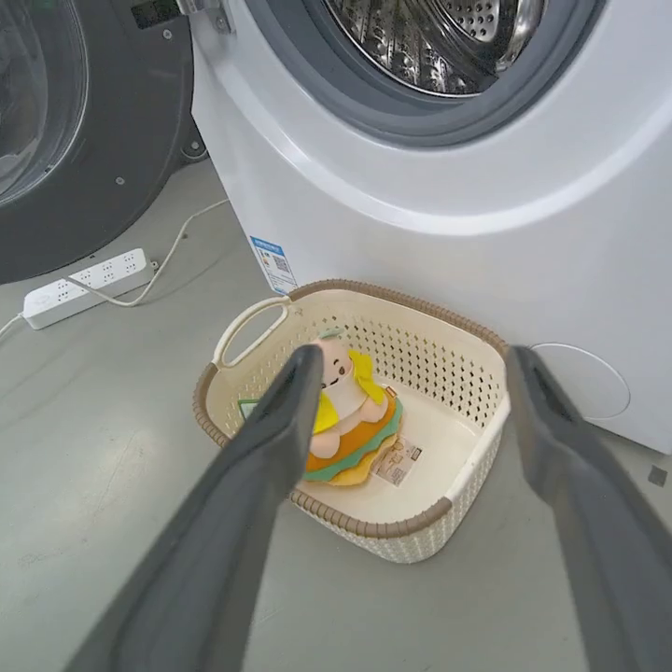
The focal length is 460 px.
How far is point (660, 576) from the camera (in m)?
0.059
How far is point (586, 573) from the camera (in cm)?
6.8
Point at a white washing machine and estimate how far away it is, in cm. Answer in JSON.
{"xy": [538, 161], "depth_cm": 35.6}
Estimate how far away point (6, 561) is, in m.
0.528
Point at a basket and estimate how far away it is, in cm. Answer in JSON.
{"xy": [438, 356], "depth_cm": 53.1}
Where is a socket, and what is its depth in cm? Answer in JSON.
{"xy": [119, 273], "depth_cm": 88.5}
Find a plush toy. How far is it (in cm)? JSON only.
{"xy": [359, 412], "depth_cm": 49.3}
